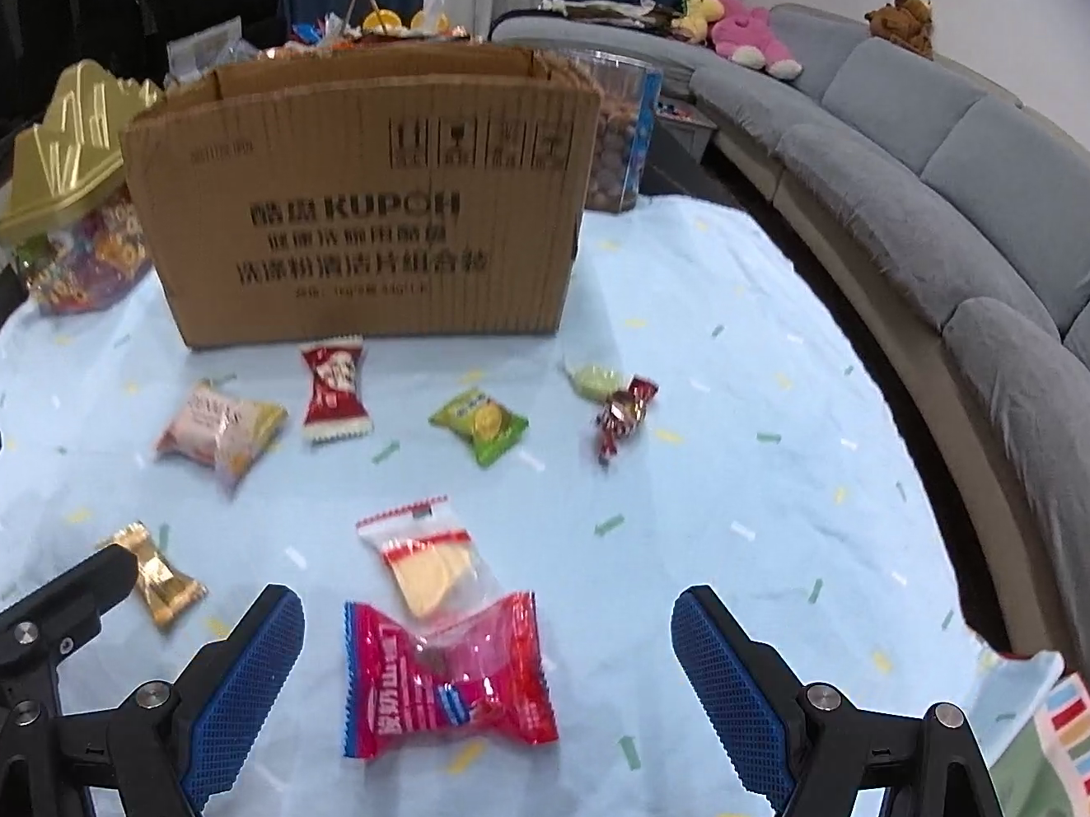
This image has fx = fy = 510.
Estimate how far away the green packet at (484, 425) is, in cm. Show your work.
Actual size: about 3.9 cm
Edges: (452, 398), (510, 448)
Size in pixels = sqrt((510 - 452)^2 + (448 - 398)^2) = 77 px
Distance from the camera = focal length * actual size / size in pixels = 510 * 3.9 / 77 = 25.8 cm
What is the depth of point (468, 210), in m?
0.225
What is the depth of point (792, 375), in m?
0.296
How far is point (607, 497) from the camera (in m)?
0.233
